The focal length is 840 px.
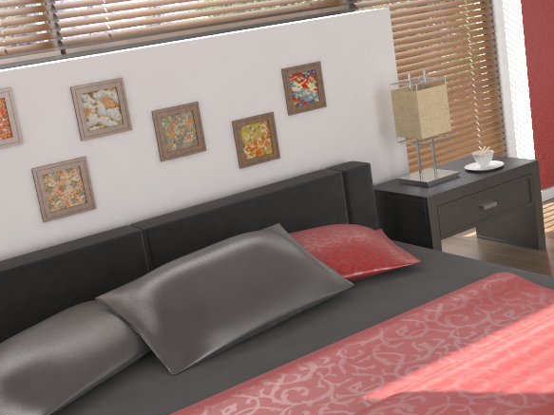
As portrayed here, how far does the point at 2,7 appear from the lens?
316 centimetres

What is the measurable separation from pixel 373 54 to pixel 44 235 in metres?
1.67

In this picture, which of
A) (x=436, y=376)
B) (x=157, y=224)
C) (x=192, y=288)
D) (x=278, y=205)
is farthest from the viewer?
(x=278, y=205)

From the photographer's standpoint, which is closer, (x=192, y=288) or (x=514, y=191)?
(x=192, y=288)

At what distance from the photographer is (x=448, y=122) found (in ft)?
12.1

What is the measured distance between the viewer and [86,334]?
250cm

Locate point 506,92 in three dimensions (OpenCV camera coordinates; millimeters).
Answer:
(1291, -645, 4665)

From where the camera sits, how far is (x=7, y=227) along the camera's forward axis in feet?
9.87

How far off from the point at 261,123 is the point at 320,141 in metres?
0.32

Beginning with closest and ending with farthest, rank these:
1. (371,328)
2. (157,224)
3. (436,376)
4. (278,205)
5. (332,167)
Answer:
1. (436,376)
2. (371,328)
3. (157,224)
4. (278,205)
5. (332,167)

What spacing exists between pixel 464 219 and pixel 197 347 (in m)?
1.58

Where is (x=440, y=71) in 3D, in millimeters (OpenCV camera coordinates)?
(868, -721, 4420)

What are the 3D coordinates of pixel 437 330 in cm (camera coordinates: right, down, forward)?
(45, 35, 235)

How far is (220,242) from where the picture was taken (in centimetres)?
283

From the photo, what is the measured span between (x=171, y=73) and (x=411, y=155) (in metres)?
1.58

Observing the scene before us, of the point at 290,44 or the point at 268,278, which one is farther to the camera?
the point at 290,44

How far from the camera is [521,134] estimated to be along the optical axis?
4657 millimetres

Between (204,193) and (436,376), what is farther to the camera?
(204,193)

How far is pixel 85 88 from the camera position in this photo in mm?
3090

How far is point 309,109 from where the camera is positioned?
363cm

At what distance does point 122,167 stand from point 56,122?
301mm

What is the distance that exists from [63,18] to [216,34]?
64 cm

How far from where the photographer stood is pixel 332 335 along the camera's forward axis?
8.28ft
